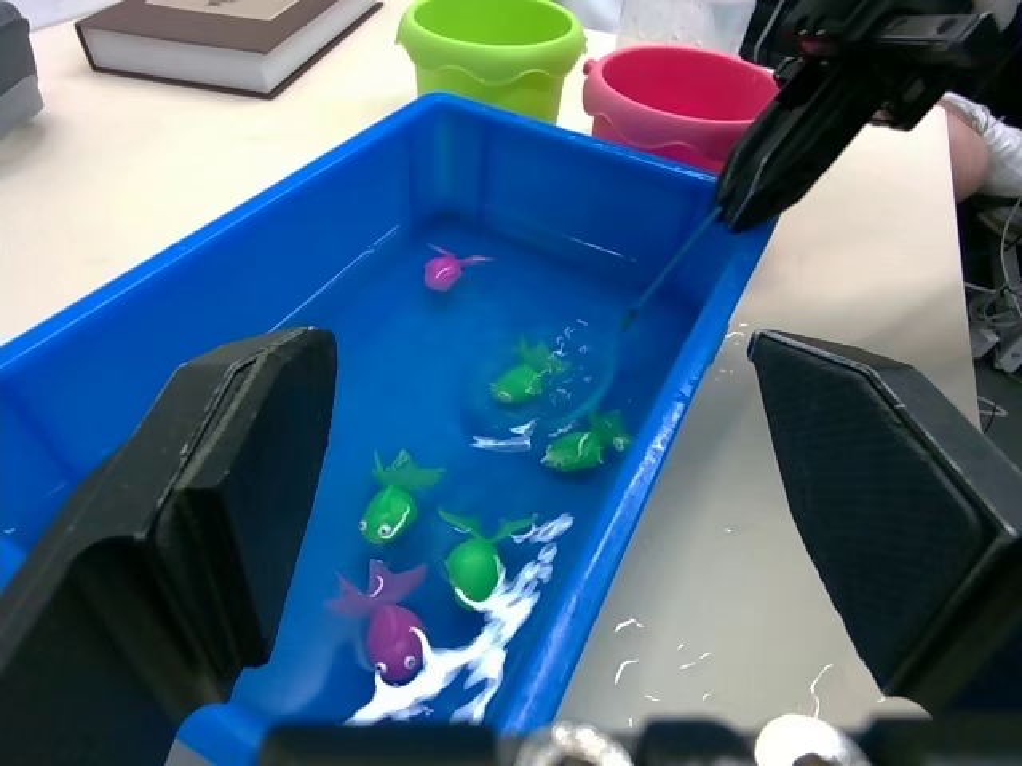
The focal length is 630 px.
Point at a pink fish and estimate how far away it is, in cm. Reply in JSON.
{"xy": [395, 647], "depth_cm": 18.5}
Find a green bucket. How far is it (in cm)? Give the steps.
Pixel: (505, 55)
Edge pixels: (400, 30), (573, 66)
Size in the image = sqrt((573 - 400)^2 + (66 - 30)^2) = 177 px
Real size: about 10.1 cm
Distance from the camera = focal length * real size / size in the image = 630 * 10.1 / 177 = 35.9 cm
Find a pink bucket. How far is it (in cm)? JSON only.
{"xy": [711, 88], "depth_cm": 35.8}
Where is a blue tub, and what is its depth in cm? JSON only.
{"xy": [438, 343], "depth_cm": 29.3}
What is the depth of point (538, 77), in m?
0.35
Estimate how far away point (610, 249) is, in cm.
31.1
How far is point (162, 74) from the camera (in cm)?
49.7
